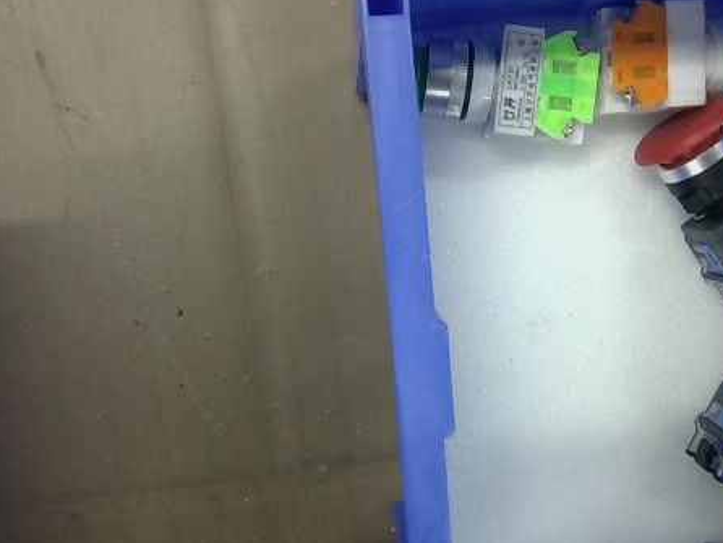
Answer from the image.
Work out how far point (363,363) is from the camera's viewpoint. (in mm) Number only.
326
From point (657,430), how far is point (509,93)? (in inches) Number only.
6.3
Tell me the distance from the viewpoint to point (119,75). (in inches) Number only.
12.3
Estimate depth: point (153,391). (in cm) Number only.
32.6
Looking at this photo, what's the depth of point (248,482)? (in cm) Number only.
33.1
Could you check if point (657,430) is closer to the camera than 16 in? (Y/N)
Y
